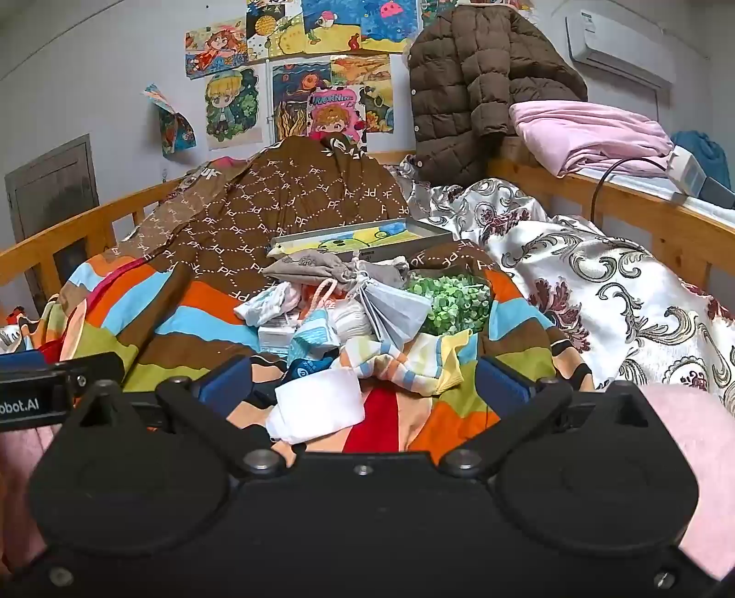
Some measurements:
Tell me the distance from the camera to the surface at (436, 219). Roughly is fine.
939 millimetres
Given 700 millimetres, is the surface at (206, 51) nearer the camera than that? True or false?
false
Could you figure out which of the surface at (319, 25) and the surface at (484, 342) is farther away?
the surface at (319, 25)
